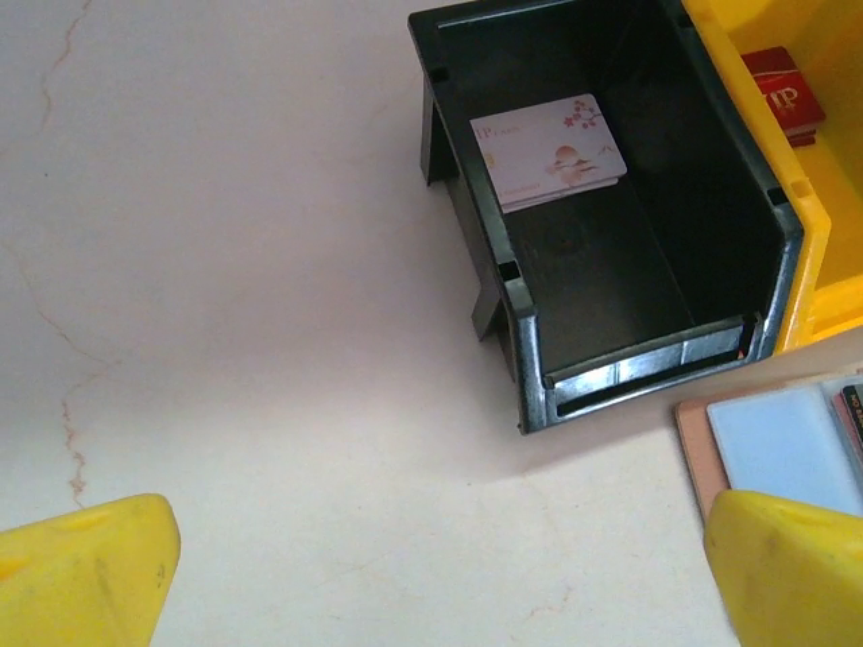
Is it true that the part of the black bin @ [607, 243] is anywhere but the left half of the image? Answer: Yes
From the camera's view, to which side is the white flowered card @ [549, 148] displaced from the gripper, right or left? Answer: Right
